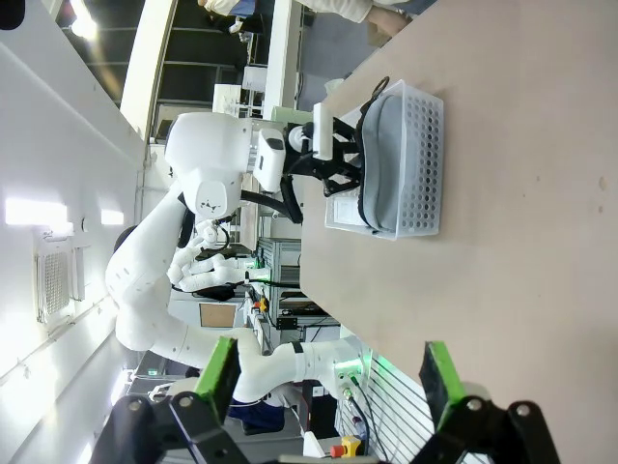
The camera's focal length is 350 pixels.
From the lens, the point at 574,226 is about 24.9 centimetres away.
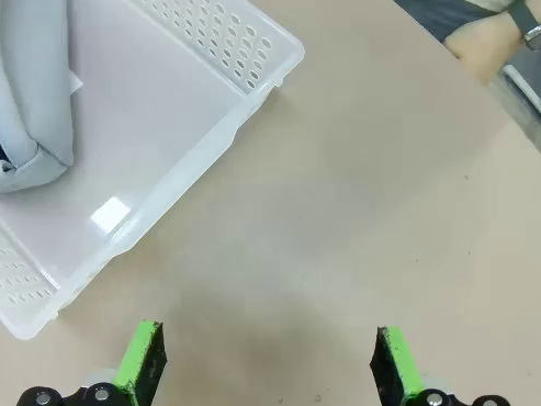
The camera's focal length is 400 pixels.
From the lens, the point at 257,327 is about 24.9 centimetres away.
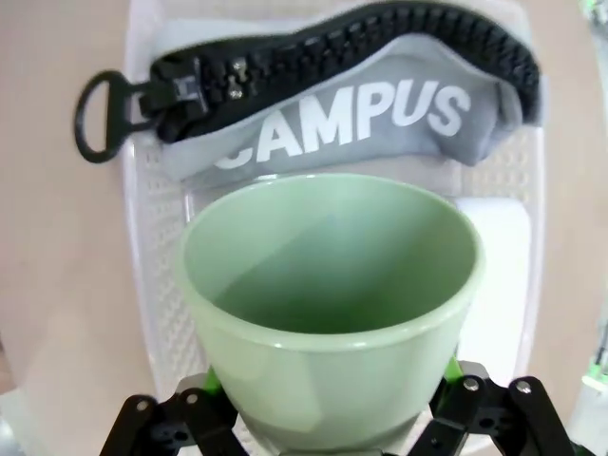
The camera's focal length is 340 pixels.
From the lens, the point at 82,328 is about 20.1 centimetres away.
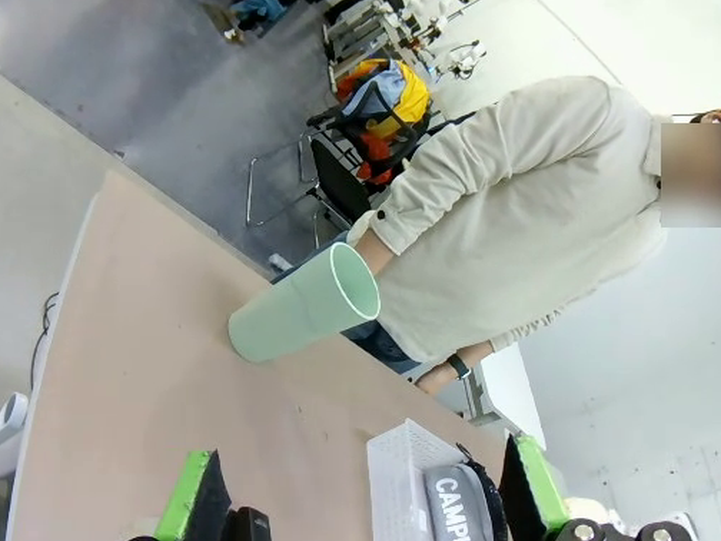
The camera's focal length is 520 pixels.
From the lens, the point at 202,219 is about 210.4 centimetres away.
